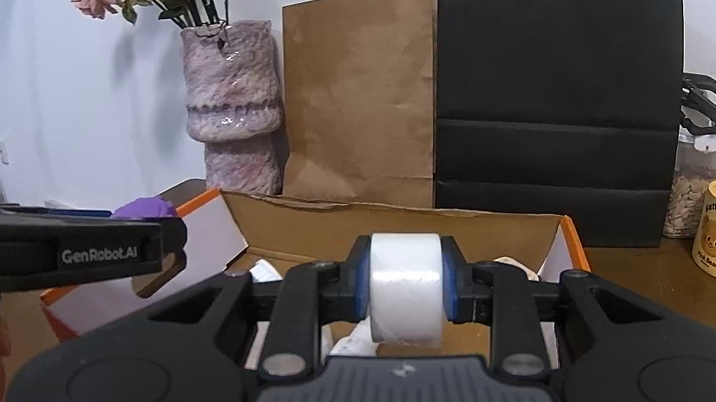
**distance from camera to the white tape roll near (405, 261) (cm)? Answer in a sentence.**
The white tape roll near (405, 261) sits 10.6 centimeters from the camera.

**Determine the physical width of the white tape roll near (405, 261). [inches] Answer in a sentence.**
The width across the white tape roll near (405, 261) works out to 0.8 inches.

